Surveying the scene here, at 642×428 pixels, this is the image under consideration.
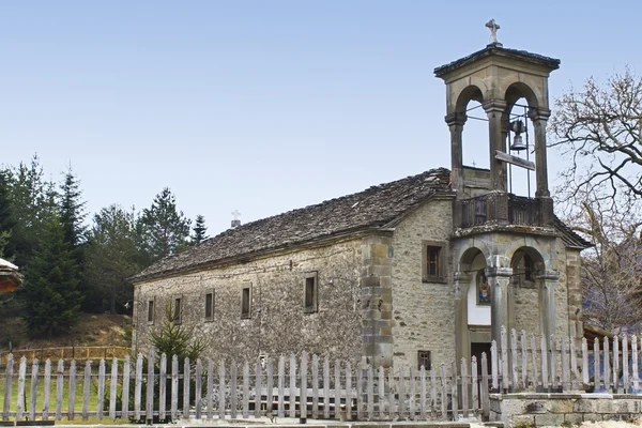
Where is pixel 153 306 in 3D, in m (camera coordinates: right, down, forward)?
(-7.21, 3.98, 34.62)

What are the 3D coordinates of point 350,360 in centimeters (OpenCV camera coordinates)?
(78, 386, 2127)

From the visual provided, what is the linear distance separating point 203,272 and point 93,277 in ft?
89.5

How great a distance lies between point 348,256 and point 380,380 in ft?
24.3

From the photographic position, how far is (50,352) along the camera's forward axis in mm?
42125

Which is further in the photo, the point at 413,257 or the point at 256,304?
the point at 256,304

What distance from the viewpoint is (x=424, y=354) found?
2138 centimetres

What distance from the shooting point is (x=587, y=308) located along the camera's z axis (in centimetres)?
3275

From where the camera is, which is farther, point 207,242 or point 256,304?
point 207,242

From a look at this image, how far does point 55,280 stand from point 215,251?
70.9ft

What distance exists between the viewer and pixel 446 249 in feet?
72.6

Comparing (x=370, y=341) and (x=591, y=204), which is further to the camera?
(x=591, y=204)

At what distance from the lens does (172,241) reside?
61719 mm

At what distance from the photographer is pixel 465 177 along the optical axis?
22453 millimetres

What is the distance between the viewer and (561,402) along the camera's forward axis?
45.7 feet

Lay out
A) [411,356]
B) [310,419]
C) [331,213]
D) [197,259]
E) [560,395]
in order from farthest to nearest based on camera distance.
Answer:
1. [197,259]
2. [331,213]
3. [411,356]
4. [310,419]
5. [560,395]

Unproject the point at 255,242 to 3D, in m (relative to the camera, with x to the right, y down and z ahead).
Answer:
(-2.31, 0.99, 28.20)

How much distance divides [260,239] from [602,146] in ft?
48.1

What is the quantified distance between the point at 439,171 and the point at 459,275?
12.3 ft

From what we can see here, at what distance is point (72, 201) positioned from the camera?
58625 millimetres

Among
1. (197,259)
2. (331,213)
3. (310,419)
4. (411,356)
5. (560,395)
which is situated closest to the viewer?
(560,395)

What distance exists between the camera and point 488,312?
883 inches

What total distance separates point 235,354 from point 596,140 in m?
16.9
